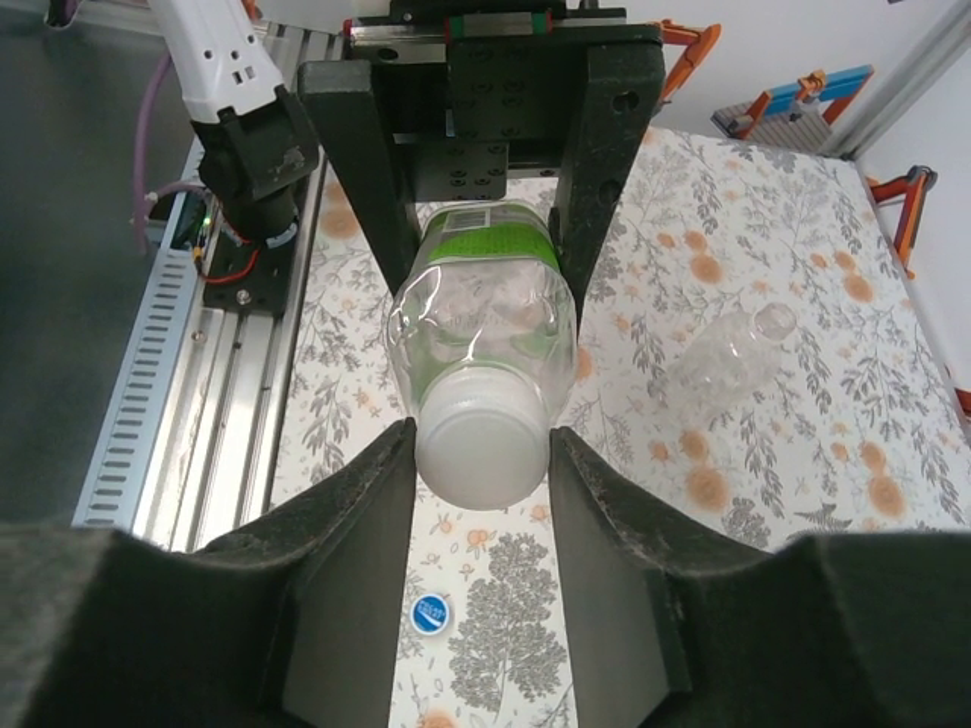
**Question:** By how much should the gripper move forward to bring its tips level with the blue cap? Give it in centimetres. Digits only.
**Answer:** 5.8

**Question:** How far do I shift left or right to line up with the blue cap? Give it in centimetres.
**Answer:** left 4.0

